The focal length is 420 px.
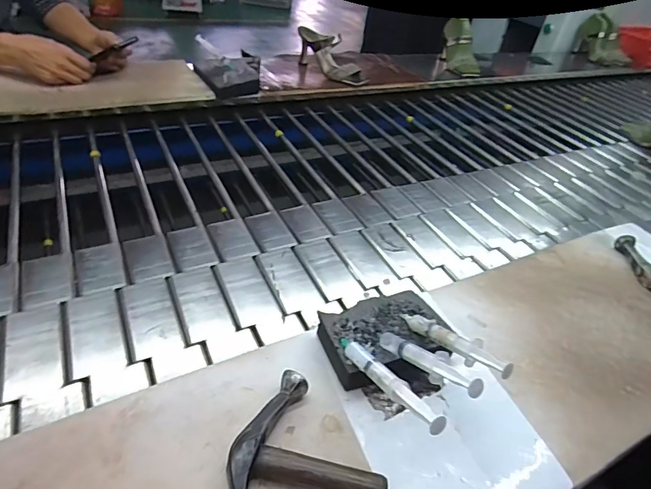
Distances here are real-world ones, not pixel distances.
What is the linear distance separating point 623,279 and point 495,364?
38.2 cm

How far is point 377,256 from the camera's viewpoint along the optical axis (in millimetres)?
682

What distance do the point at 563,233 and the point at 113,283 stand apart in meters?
0.77

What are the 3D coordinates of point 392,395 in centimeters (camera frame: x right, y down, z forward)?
(5.5, 12.5, 35.0)

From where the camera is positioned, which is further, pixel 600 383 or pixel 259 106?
pixel 259 106

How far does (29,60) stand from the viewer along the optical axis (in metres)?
0.90

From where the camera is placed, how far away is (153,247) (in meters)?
0.64

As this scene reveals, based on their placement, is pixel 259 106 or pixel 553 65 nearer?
pixel 259 106

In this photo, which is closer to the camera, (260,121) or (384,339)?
(384,339)

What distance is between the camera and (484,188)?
89.8 cm

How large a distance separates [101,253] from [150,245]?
0.221 feet

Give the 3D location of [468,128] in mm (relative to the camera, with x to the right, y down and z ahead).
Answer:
(406, -330, 1204)

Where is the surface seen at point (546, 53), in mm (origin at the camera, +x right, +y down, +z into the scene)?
(966, -838, 1856)

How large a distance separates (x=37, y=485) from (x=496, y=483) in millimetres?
387

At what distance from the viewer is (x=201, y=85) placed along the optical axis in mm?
1020

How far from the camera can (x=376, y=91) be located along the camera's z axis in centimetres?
121.2

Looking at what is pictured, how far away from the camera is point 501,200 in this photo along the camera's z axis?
86.8cm

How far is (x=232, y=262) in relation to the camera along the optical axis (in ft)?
2.08

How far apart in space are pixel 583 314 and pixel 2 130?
1.07m

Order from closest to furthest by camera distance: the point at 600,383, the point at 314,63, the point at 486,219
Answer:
the point at 600,383 → the point at 486,219 → the point at 314,63

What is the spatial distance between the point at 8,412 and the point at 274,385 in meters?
0.27

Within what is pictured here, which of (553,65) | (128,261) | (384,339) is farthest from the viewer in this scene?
(553,65)

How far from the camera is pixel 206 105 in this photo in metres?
1.01
